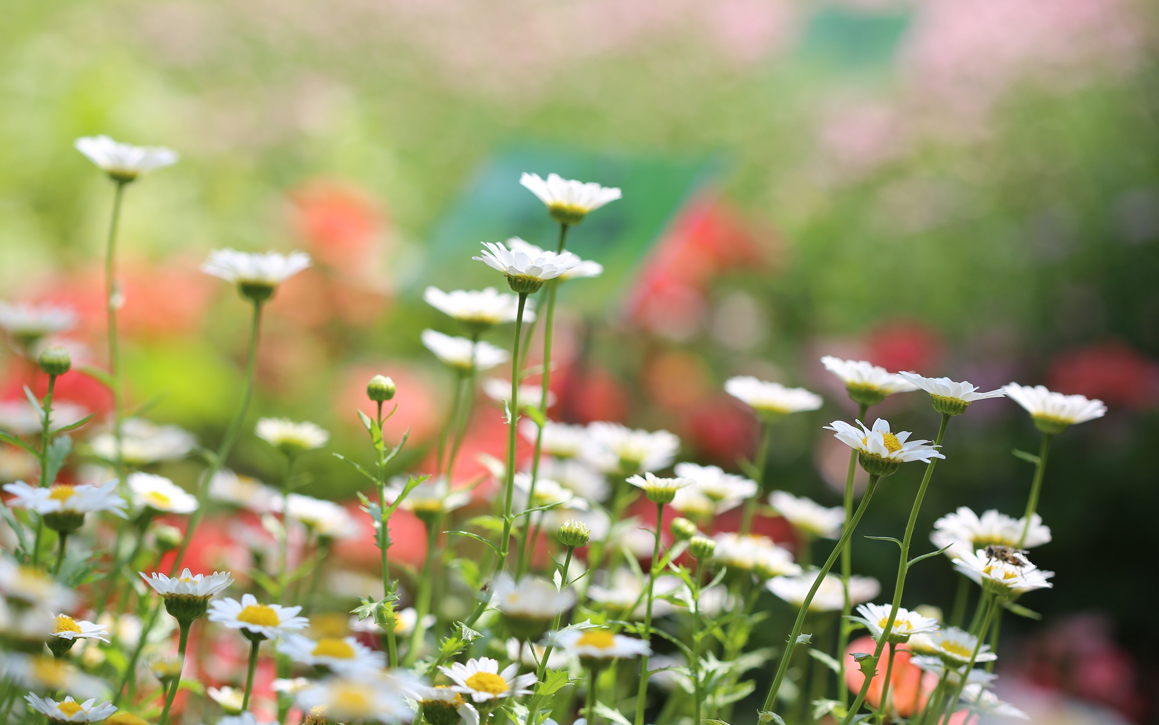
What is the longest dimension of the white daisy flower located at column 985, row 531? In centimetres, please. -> 4.1 centimetres.
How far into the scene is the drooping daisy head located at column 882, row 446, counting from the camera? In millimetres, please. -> 415 millimetres.
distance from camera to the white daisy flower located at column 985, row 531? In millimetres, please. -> 492 millimetres.
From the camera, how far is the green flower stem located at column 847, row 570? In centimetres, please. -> 47.6 centimetres.
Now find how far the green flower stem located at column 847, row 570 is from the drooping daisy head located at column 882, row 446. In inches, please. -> 3.0 inches.
